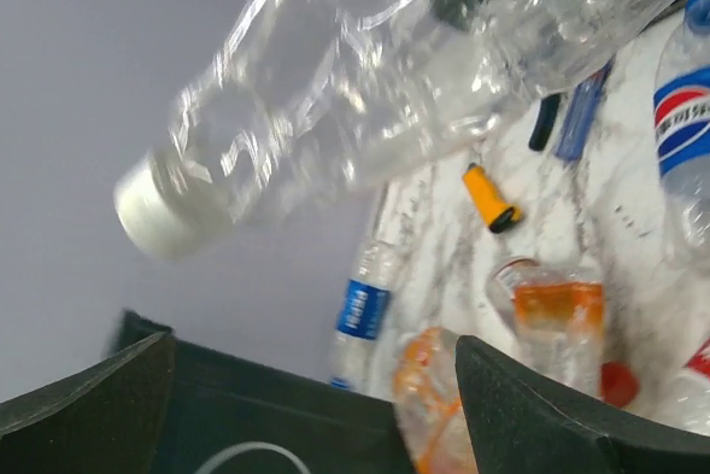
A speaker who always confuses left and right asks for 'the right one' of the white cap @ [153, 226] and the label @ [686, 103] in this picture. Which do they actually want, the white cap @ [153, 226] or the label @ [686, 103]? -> the white cap
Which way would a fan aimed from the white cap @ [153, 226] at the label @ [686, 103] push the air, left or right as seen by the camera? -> right
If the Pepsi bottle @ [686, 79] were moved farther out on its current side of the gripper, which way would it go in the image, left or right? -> right
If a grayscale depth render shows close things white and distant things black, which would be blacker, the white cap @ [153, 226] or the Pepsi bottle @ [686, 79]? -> the Pepsi bottle
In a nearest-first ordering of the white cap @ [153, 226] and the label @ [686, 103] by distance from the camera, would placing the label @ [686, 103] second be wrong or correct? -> correct
